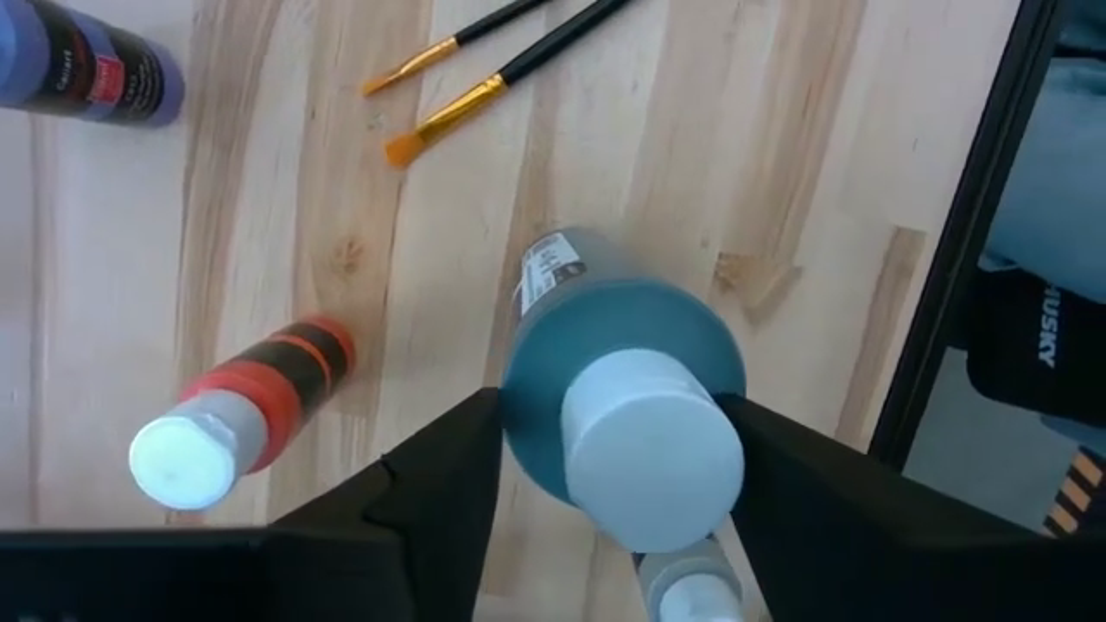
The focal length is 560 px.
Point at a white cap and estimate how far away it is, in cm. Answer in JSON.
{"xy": [654, 456], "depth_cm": 8.2}
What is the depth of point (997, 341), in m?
0.523
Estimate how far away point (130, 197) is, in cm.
21.9
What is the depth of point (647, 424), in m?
0.081
